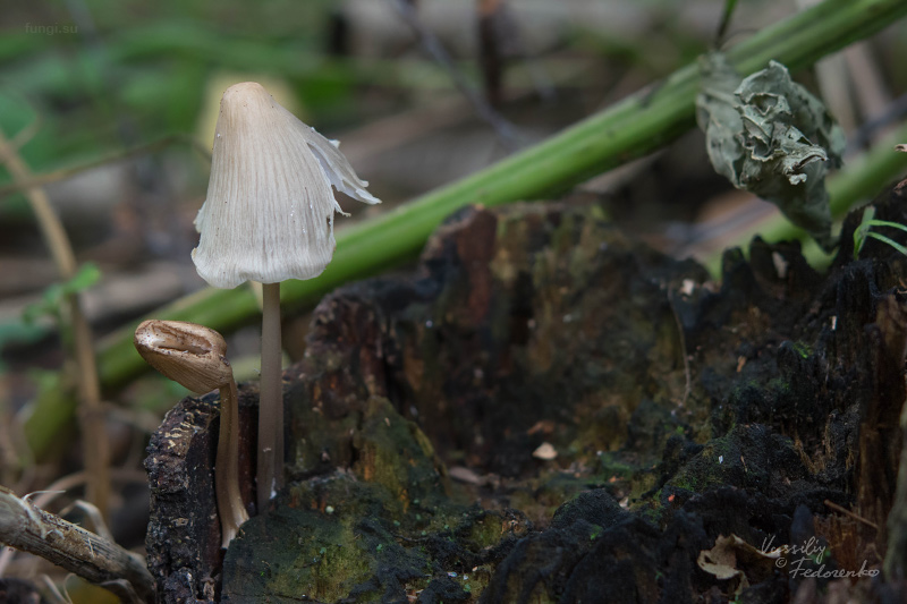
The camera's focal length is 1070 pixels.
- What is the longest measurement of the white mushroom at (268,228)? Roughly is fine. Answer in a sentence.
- The real-world length of the white mushroom at (268,228) comes to approximately 70 mm.
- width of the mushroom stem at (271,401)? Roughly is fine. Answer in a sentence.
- The estimated width of the mushroom stem at (271,401) is 4 mm.
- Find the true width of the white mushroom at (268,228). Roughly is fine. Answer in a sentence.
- A grasp on the white mushroom at (268,228) requires a jaw opening of about 31 mm.
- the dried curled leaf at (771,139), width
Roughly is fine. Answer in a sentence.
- The dried curled leaf at (771,139) is approximately 24 mm in width.
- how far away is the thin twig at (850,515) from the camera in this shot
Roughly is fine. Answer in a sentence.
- The camera is separated from the thin twig at (850,515) by 170 mm.
